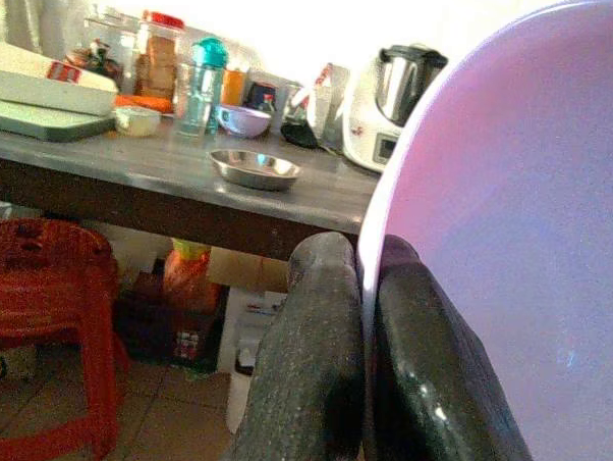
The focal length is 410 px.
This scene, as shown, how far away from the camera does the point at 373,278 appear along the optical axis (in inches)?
2.92

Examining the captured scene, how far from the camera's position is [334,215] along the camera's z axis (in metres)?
0.58

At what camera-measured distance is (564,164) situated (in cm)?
12.9

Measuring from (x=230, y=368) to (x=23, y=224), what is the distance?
0.65 m

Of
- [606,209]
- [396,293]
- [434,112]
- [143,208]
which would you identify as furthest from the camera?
[143,208]

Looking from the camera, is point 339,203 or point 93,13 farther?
point 93,13

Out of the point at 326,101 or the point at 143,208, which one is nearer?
the point at 143,208

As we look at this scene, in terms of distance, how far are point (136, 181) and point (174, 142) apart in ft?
0.94

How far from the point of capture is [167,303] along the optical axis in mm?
1157

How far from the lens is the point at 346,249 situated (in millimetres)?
85

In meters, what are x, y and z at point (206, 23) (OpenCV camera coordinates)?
(-0.268, -0.552, 1.098)

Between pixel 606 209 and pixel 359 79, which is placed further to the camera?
pixel 359 79

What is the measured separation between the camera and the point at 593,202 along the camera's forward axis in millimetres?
132

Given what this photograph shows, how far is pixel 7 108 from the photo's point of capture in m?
0.65

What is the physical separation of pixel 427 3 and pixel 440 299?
120.3 cm

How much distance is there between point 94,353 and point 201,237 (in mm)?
432

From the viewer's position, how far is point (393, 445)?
61mm

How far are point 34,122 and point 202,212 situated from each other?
29.1 centimetres

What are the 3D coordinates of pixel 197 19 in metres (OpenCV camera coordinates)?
(-0.291, -0.561, 1.096)

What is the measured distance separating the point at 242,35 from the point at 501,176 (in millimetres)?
1130

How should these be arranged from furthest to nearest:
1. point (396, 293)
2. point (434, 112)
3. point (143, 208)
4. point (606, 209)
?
point (143, 208) → point (606, 209) → point (434, 112) → point (396, 293)

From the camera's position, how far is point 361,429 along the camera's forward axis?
62 mm

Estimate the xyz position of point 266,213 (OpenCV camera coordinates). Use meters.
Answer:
(-0.054, -0.023, 0.556)
